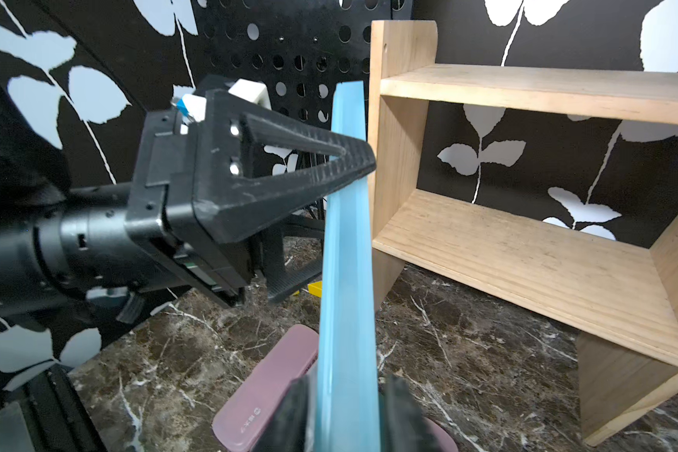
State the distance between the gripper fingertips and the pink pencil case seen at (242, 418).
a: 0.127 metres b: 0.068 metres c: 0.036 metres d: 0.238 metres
c
